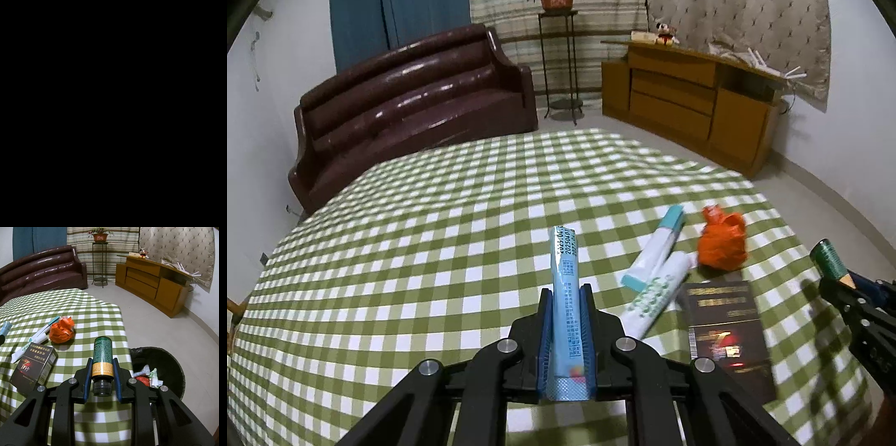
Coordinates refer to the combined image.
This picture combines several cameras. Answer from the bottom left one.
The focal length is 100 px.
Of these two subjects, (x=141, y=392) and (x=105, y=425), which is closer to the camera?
(x=141, y=392)

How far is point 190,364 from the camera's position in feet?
2.514

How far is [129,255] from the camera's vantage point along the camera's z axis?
1.385 metres

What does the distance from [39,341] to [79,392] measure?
0.146 metres

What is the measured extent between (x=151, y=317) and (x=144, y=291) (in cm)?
50.4

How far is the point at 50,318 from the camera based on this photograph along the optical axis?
0.215 m

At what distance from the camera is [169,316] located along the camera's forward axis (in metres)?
1.258

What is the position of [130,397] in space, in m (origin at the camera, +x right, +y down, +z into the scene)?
(0.016, 0.043, 0.064)

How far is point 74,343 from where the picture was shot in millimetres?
174

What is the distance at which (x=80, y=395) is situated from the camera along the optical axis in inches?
2.48

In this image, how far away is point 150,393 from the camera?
0.068 m

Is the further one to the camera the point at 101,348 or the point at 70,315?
the point at 70,315

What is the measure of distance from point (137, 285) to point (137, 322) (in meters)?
0.753

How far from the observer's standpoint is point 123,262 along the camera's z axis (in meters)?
1.761

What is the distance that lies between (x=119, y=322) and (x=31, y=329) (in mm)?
205

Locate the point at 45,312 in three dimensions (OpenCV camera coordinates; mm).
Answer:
(-170, -66, 235)

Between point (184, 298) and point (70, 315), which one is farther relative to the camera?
point (184, 298)
